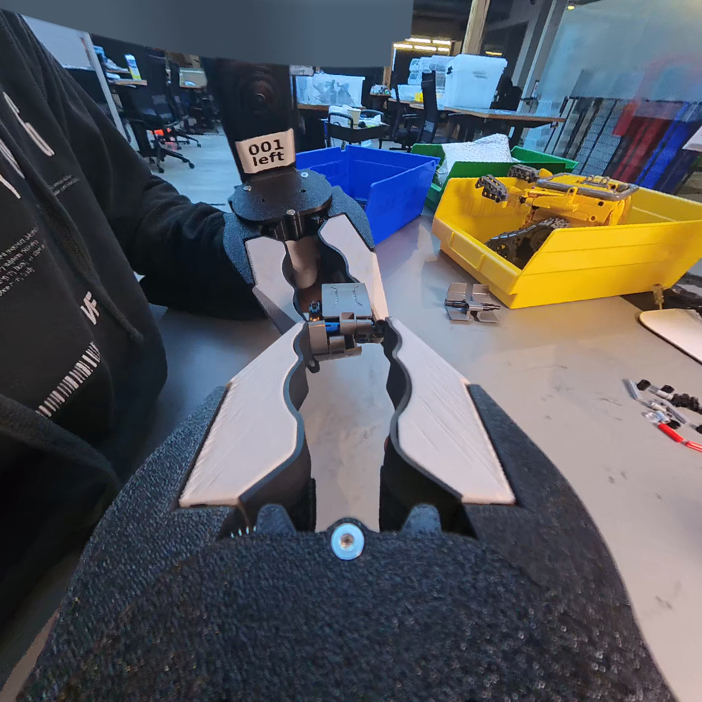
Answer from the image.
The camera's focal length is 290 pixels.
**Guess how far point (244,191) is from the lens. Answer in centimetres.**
It's 21.5 centimetres away.

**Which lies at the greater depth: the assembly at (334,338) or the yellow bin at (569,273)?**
The farther one is the yellow bin.

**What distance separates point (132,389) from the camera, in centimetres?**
21.6 centimetres.

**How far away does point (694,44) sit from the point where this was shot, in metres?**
Depth: 3.009 metres.

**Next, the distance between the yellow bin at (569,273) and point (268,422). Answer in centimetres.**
Best guess: 39.3 centimetres.

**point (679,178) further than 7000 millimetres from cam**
No.

